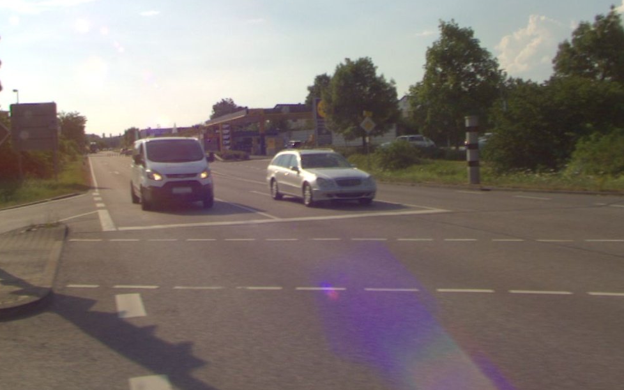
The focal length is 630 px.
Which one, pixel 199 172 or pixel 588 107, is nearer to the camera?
pixel 199 172

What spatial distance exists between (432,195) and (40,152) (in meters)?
30.2

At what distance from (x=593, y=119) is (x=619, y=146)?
1.94 metres

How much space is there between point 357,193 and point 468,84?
29909 mm

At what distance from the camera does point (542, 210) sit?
15558mm

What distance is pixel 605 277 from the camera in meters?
7.70

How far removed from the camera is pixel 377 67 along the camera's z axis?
52935 millimetres

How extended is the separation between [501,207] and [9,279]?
12.3 meters

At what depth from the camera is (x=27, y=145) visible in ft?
109

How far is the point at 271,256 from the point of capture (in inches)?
358

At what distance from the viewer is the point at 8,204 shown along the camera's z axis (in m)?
20.2

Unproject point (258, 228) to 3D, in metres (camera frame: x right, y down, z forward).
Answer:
(-1.09, 0.65, 12.56)

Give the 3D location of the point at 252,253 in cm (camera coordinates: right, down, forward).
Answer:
(-92, 84, 947)

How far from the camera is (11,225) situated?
14.1 m

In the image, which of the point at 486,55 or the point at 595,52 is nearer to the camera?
the point at 595,52

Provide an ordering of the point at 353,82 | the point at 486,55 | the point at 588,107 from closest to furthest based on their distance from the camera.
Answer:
the point at 588,107 < the point at 486,55 < the point at 353,82

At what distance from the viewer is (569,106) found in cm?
2573

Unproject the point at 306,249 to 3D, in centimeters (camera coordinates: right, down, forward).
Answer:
(-11, 80, 969)

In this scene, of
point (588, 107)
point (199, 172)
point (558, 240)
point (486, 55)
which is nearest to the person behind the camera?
point (558, 240)

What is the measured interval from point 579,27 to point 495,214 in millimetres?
28373

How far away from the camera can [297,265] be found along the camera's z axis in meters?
8.40

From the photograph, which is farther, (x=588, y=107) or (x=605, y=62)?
(x=605, y=62)

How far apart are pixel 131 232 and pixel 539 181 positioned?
15.2 meters
